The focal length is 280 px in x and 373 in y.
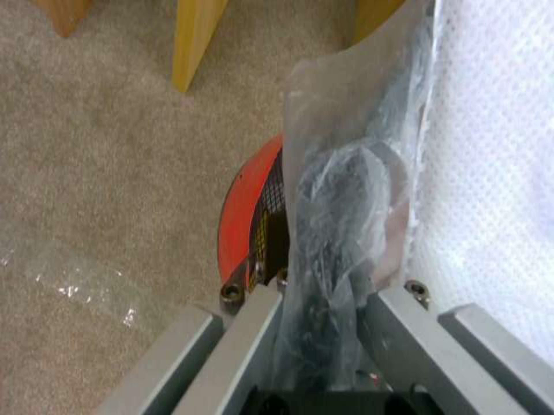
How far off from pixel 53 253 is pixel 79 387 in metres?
0.118

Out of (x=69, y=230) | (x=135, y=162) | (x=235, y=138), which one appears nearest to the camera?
(x=69, y=230)

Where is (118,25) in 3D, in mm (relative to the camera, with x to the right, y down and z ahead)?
(-236, -206, 422)

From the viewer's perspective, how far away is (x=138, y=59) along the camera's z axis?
42.2cm

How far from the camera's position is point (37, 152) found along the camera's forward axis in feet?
1.128

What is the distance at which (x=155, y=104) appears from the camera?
41.5 centimetres

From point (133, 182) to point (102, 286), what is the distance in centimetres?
10.6

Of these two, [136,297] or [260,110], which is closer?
[136,297]

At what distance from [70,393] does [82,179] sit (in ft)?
0.610

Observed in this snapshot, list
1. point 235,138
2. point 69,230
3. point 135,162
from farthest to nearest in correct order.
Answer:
point 235,138
point 135,162
point 69,230

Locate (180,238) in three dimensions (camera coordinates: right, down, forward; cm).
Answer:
(-12.8, 3.2, 38.3)

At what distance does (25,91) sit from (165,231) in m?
0.216

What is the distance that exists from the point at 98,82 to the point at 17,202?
5.98 inches

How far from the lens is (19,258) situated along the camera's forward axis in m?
0.313

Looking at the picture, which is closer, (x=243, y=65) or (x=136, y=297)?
(x=136, y=297)

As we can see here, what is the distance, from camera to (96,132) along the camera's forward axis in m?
0.375

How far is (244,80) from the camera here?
0.483 m

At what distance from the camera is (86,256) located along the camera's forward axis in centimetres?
33.7

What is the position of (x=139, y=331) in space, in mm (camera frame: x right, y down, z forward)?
(-163, 113, 340)

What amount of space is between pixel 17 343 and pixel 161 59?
326 mm

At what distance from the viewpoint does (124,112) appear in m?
0.395

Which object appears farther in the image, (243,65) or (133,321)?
(243,65)

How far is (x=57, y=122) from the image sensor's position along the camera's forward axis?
360 millimetres
